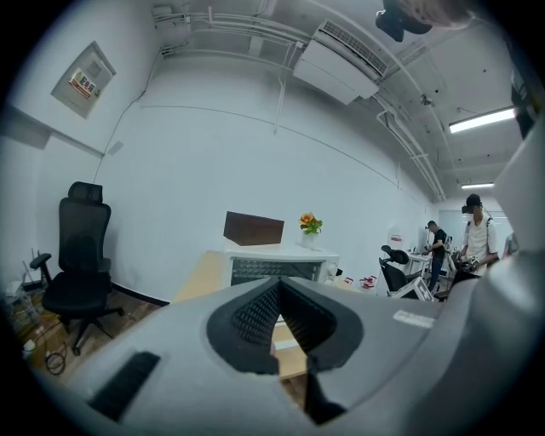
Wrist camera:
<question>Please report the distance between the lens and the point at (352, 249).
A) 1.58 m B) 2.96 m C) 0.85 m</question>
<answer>A</answer>
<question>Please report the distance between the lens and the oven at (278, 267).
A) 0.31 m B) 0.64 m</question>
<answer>B</answer>
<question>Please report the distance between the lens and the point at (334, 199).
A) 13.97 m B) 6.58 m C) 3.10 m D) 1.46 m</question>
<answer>D</answer>
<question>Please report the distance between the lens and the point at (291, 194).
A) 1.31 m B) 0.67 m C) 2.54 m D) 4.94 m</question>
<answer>A</answer>
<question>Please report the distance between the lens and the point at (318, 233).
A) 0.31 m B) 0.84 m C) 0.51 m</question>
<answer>C</answer>
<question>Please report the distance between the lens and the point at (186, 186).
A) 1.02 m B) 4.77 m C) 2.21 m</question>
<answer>A</answer>
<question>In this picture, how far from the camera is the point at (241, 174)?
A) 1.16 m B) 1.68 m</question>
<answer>A</answer>
